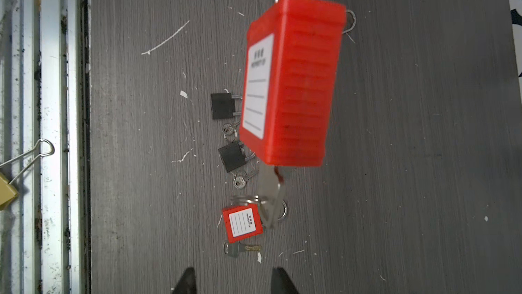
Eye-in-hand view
<question>With only the camera's flash as light, would the lock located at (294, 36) receive less flash light than the key located at (231, 248)?</question>
<answer>no</answer>
<question>Suppose a depth-based mist overlay is applied to the picture. Which of the lock or the key located at (231, 248) would be hidden less by the mist?</question>
<answer>the lock</answer>
<question>A curtain is raised over the photo from its bottom edge. Which of the lock or the key located at (231, 248) gets covered first?</question>
<answer>the key</answer>
